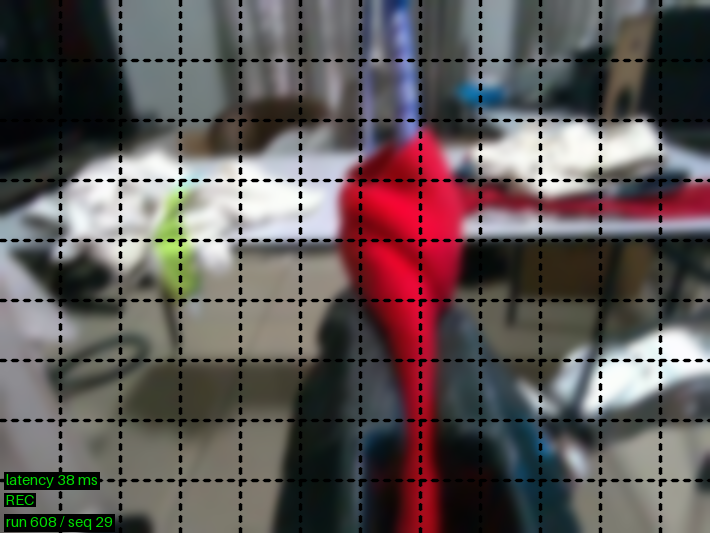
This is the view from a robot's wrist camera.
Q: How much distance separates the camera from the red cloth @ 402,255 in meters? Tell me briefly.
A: The depth is 0.07 metres.
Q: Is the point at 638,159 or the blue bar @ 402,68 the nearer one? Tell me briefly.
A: Pretty sure it's the blue bar @ 402,68.
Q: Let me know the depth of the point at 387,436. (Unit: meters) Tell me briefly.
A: The camera is 0.06 metres from the point at 387,436.
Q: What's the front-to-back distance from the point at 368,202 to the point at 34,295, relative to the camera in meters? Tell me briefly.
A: Around 0.76 metres, I think.
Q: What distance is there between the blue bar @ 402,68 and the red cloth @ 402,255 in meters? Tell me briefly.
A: That's roughly 0.04 metres.
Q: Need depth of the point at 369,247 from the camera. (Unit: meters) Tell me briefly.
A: Estimated at 0.07 metres.
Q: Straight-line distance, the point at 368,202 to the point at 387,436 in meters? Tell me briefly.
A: Looks like 0.04 metres.
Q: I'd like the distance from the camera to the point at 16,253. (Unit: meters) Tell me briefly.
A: The depth is 0.84 metres.
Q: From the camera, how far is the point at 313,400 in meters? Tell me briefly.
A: Its depth is about 0.06 metres.
